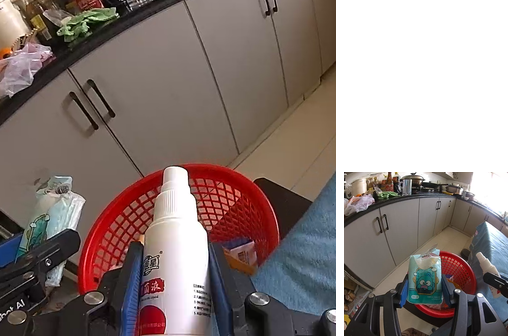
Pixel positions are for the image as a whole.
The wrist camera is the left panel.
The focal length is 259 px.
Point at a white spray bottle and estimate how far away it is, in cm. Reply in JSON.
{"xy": [175, 270], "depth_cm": 9.7}
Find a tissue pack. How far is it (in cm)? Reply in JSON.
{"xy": [51, 215], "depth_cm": 17.6}
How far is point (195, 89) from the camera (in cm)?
79.6
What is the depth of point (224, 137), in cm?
98.1
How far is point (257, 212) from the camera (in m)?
0.237
